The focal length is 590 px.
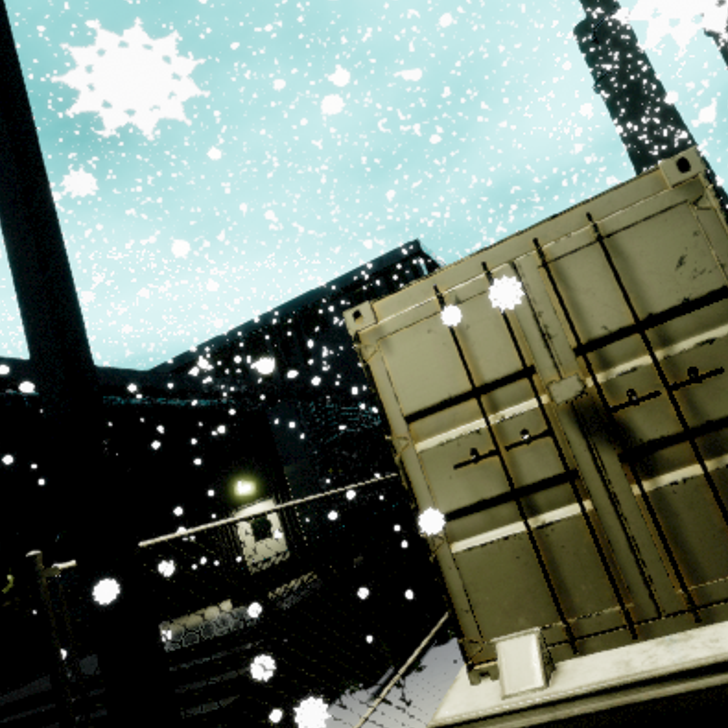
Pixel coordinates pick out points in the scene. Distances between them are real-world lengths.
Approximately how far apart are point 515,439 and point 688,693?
164cm

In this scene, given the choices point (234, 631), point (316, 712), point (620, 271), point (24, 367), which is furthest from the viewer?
point (24, 367)

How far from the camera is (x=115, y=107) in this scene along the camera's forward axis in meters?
0.73

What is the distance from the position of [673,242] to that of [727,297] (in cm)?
46

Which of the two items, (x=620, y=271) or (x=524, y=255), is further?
(x=524, y=255)

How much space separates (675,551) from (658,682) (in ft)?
2.47

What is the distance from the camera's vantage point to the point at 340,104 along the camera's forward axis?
329 centimetres

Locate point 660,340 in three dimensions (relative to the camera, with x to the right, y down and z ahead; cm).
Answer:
(185, -15, 355)

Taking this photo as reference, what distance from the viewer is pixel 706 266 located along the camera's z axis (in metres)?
3.45

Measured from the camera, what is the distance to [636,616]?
345 cm

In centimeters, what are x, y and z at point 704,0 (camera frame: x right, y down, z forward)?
(45, -47, 74)

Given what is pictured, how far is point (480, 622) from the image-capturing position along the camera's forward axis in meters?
3.83

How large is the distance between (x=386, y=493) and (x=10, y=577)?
470 inches

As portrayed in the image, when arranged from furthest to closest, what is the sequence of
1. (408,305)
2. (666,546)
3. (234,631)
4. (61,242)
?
(234,631) > (408,305) > (666,546) > (61,242)

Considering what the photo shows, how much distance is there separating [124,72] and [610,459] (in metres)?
3.51

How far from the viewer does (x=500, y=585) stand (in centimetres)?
380

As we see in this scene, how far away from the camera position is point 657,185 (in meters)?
3.60

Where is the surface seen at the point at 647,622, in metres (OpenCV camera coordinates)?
(1.70, 1.54, 3.43)

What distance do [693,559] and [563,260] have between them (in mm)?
1987

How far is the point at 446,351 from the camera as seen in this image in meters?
4.07

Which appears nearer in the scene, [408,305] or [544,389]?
[544,389]

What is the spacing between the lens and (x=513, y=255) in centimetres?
393
